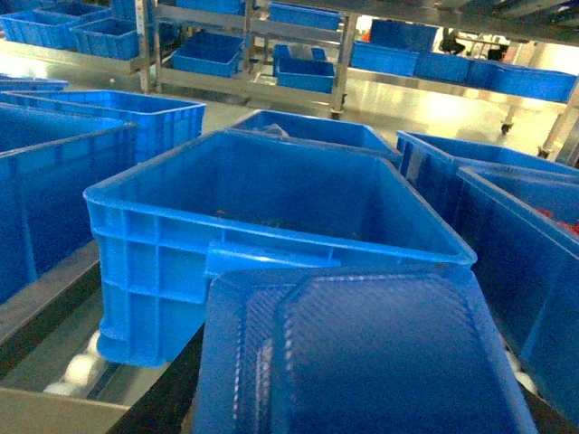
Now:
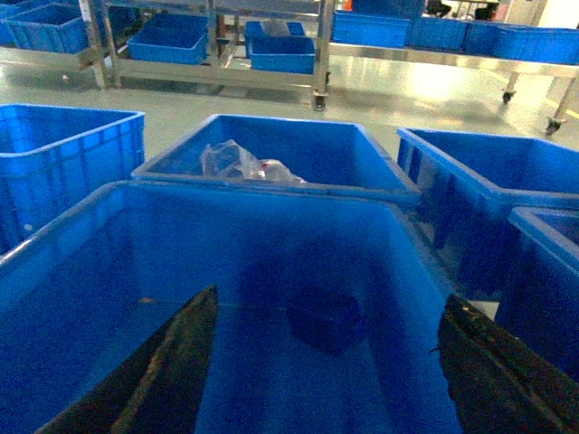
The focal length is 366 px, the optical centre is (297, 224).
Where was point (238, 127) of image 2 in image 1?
[275, 120]
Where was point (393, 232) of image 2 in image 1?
[382, 169]
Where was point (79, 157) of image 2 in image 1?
[170, 125]
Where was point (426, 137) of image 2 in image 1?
[416, 136]
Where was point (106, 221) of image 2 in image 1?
[211, 149]
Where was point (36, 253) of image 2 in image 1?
[192, 148]
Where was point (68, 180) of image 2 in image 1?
[164, 138]
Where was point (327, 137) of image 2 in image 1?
[343, 133]
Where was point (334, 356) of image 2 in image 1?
hidden
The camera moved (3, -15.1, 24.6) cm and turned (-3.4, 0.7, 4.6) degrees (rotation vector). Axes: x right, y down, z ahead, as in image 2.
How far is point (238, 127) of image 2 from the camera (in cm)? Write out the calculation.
Match in image 1: (275, 120)
Lens distortion: small
Corrected for the turn = (275, 120) rotated by (3.4, -0.7, -4.6) degrees = (261, 98)
Disparity in y = 98 - 127 = -29 px
Pixels from centre = 98 - 224 = -126 px
Depth = (focal length * move down - pixels from centre * move ahead) / disparity = (366 * (-15.1) - (-126) * 24.6) / (-29) = (-5526.6 - (-3099.6)) / (-29) = -2427 / (-29) = 83.7 cm
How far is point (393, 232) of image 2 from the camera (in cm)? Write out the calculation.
Match in image 1: (382, 169)
Lens distortion: small
Corrected for the turn = (382, 169) rotated by (3.4, -0.7, -4.6) degrees = (373, 140)
Disparity in y = 140 - 232 = -92 px
Pixels from centre = 140 - 224 = -84 px
Depth = (focal length * move down - pixels from centre * move ahead) / disparity = (366 * (-15.1) - (-84) * 24.6) / (-92) = (-5526.6 - (-2066.4)) / (-92) = -3460.2 / (-92) = 37.6 cm
